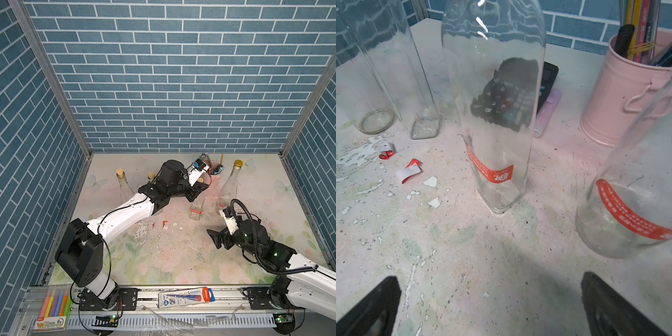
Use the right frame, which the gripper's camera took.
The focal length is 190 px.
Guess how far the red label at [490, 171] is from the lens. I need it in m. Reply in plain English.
The red label at [490, 171] sits 0.179 meters from the camera.
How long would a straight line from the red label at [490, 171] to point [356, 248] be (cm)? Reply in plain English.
The distance of the red label at [490, 171] from point [356, 248] is about 20.2 centimeters.
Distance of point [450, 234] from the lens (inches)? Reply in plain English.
The z-distance from the camera to point [450, 234] is 9.2 inches.
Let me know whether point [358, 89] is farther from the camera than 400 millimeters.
No.
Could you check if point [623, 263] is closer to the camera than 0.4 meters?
Yes.
